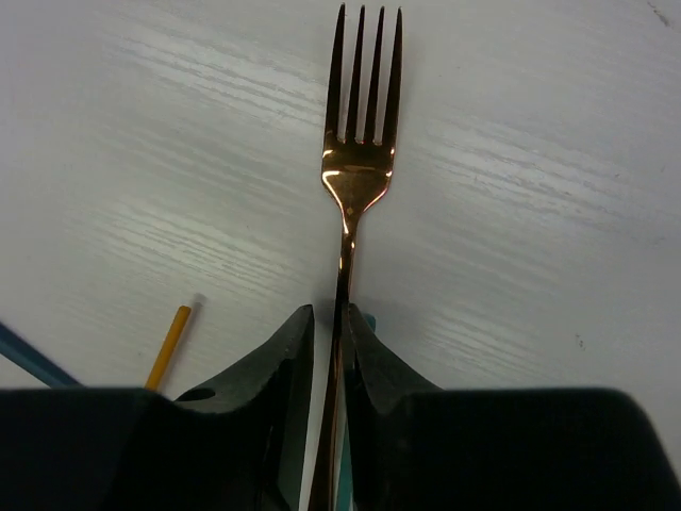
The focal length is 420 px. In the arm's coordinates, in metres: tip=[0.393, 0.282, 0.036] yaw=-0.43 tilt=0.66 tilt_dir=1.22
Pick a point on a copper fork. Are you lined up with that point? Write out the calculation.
Copper fork: at (361, 169)
Spot straight below the gripper: (329, 308)
Gap right in the image ≈ 0.012 m
Gap up in the image ≈ 0.050 m
Image right, in the arm's axes = (cos(yaw), sin(yaw)) = (cos(-0.43), sin(-0.43)) = (0.909, -0.417)
Image up, in the arm's axes = (-sin(yaw), cos(yaw)) = (0.417, 0.909)
Move = gap right × image right + gap up × image up = 0.012 × (0.909, -0.417) + 0.050 × (0.417, 0.909) = (0.032, 0.040) m
Target = tip + move = (0.393, 0.282) + (0.032, 0.040) = (0.425, 0.322) m
Distance to move = √(0.032² + 0.040²) = 0.051 m
Lined up (within 0.02 m)? 0.051 ≥ 0.02, so no
